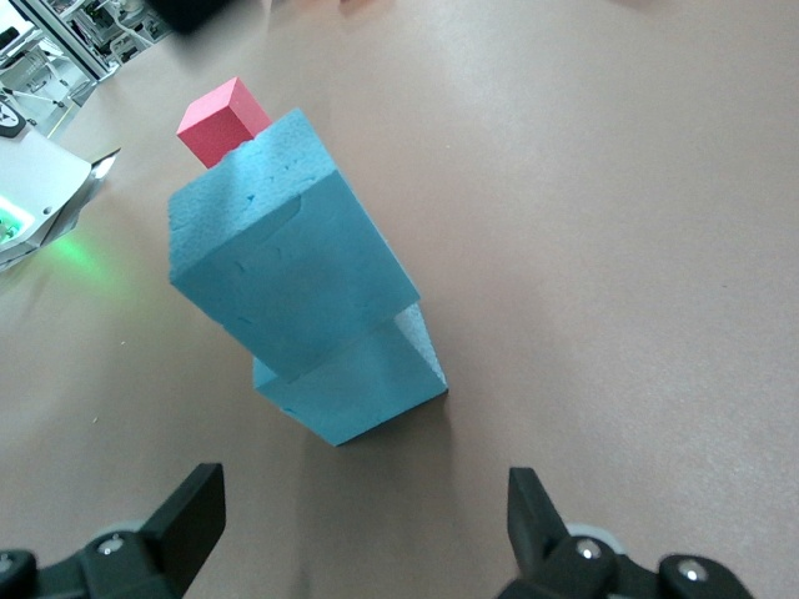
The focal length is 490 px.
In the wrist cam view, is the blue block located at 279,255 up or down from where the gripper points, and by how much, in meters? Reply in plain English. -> 0.075 meters up in the wrist view.
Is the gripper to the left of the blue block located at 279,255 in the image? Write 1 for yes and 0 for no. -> 0
